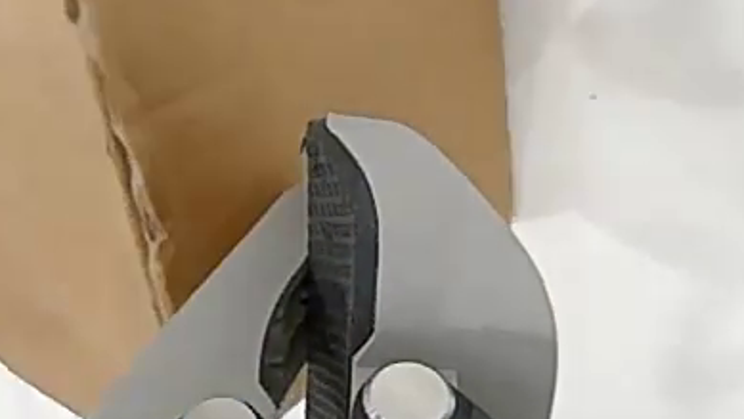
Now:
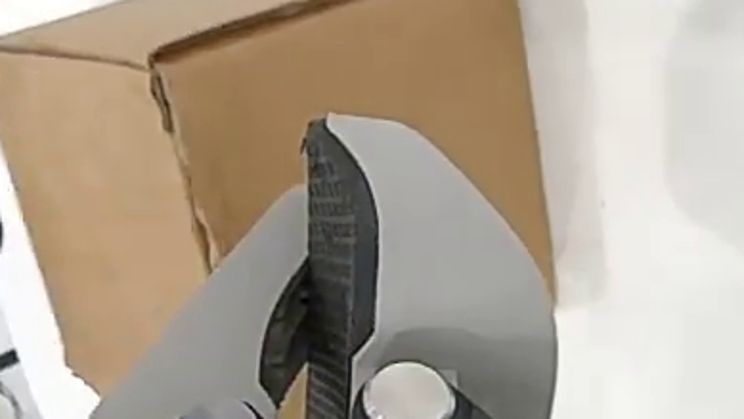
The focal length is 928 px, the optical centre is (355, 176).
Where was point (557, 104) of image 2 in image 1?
out of view
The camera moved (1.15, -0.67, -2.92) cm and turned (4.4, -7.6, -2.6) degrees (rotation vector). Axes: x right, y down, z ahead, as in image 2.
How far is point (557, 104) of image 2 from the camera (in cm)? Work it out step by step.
In image 1: out of view, so can't triangulate
Depth by eye ≈ 18.6 cm
